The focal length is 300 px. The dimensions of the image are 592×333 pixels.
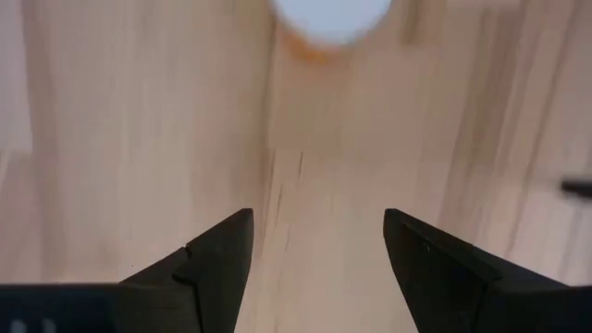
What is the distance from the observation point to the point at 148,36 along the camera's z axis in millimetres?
169

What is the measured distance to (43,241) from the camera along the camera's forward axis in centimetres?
19.2

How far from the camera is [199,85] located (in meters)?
0.17

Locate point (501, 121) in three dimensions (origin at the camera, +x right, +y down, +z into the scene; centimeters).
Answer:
(12.5, -2.8, 17.9)

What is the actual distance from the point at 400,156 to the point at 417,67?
5.3cm

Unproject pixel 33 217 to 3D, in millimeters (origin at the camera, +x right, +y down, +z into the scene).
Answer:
(-166, 32, 189)

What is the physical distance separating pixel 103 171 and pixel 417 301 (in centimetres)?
18.5

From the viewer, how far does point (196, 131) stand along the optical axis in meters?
0.18

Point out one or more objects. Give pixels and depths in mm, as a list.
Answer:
- cap (330, 17): 103 mm

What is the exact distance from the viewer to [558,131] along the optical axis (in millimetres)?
180

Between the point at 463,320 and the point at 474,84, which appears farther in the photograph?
the point at 474,84

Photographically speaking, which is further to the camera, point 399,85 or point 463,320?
point 399,85

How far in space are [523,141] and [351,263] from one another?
0.427 feet

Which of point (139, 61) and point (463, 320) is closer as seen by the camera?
point (463, 320)

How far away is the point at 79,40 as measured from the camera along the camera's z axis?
0.17 m

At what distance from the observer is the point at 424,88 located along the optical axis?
0.574ft

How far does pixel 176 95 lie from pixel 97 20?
0.06 m

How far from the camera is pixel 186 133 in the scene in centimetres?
17.9
